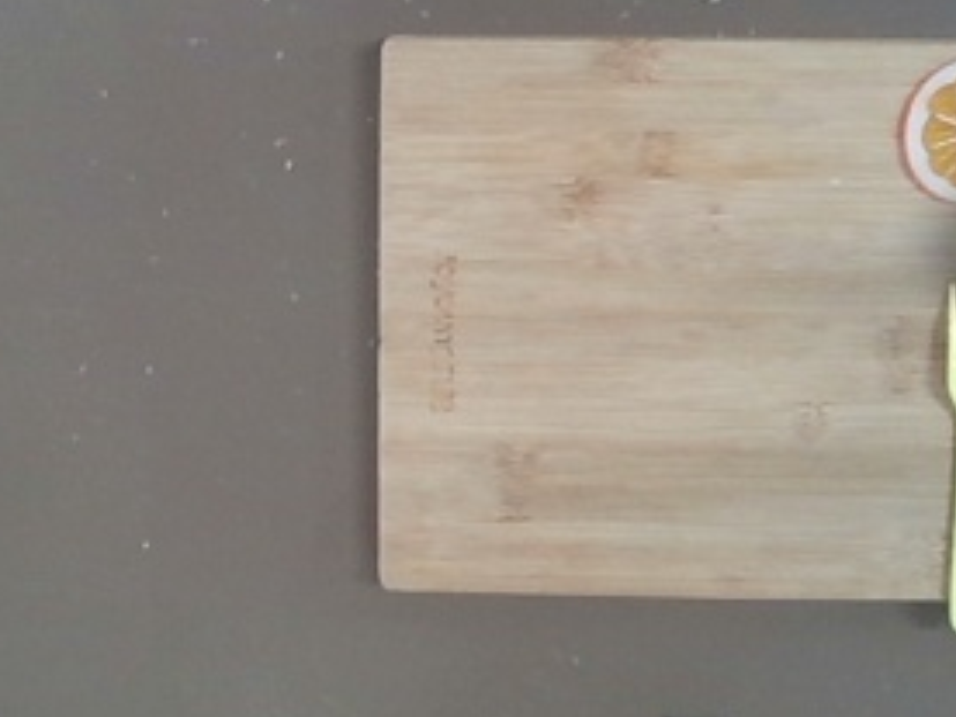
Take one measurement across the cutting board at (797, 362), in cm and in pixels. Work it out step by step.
True size ≈ 23.8 cm
Edges: (795, 596), (802, 39)
Apparent size = √((802 − 795)² + (596 − 39)²) = 557 px
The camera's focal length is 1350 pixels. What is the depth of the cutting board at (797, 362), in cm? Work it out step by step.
Distance = focal length × true size / apparent size = 1350 × 23.8 / 557 = 57.7 cm
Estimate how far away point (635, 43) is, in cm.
52.3
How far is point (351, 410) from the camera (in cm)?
57.9
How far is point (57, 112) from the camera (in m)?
0.555
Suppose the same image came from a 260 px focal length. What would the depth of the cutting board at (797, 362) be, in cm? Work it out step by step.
Distance = focal length × true size / apparent size = 260 × 23.8 / 557 = 11.1 cm
